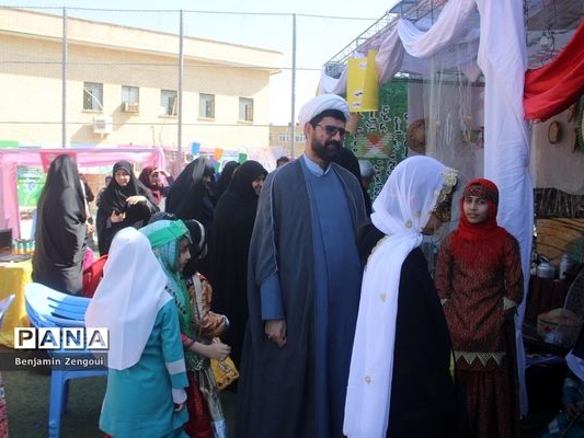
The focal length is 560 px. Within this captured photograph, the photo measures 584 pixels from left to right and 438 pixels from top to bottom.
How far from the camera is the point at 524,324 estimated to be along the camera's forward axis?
4.41 meters

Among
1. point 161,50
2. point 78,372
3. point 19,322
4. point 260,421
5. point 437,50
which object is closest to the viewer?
point 260,421

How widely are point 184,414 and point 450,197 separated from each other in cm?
132

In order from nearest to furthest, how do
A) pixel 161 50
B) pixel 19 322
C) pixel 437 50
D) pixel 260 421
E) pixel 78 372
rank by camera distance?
pixel 260 421
pixel 78 372
pixel 437 50
pixel 19 322
pixel 161 50

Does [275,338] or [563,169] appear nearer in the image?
[275,338]

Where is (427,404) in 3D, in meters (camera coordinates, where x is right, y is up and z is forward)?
(0.42, -0.58, 1.75)

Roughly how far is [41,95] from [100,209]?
11.7 m

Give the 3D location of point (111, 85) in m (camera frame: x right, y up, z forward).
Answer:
(-5.48, 4.03, 16.88)

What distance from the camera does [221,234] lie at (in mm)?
3741

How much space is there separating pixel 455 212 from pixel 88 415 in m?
3.30

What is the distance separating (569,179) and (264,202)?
12.5 ft

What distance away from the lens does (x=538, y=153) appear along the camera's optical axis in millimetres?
5636

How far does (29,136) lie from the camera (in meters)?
14.7

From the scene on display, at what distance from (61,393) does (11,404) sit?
883mm

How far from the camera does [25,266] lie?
15.2 ft

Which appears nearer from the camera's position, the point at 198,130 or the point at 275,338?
the point at 275,338

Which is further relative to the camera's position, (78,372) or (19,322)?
(19,322)

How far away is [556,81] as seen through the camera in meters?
2.72

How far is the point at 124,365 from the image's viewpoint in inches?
79.2

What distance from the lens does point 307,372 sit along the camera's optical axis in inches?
93.3

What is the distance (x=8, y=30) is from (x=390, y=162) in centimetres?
1283

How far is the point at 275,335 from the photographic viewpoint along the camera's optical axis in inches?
94.8

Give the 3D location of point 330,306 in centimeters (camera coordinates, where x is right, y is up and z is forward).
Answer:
(17, -38, 243)
